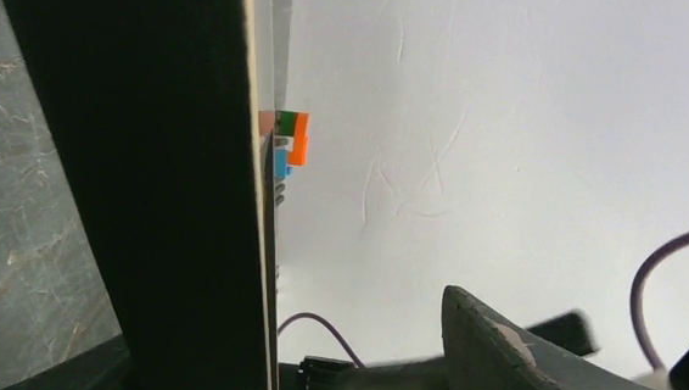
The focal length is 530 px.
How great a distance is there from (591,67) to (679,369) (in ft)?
2.185

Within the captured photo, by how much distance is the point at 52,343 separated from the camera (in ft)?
0.635

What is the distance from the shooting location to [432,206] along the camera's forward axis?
2.768 ft

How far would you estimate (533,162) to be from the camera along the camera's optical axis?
0.827 meters

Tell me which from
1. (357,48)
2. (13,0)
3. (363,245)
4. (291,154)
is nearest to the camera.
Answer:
(13,0)

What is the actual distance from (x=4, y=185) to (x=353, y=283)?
736mm

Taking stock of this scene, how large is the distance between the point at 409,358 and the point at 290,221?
313 millimetres

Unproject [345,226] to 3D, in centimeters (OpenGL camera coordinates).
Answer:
(0.0, -5.1, -85.1)

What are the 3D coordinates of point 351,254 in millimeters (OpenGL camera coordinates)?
(11, -98, -861)

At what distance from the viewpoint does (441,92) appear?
0.810m

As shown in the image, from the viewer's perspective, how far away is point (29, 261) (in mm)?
177

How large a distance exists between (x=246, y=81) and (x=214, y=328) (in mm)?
37

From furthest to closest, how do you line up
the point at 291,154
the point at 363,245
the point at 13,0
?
the point at 363,245 → the point at 291,154 → the point at 13,0

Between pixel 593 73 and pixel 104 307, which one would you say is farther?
pixel 593 73

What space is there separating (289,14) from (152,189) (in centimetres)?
74.5

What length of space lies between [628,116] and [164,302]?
2.873 feet

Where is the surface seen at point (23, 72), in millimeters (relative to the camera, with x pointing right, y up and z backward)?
(-103, 39, -168)

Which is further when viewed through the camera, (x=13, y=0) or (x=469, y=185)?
(x=469, y=185)

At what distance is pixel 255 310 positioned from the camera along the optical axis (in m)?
0.072

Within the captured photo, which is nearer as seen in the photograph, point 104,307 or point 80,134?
point 80,134

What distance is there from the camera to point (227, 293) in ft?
0.228

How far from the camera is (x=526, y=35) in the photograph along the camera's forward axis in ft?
2.602

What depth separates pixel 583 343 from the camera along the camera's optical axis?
0.806ft
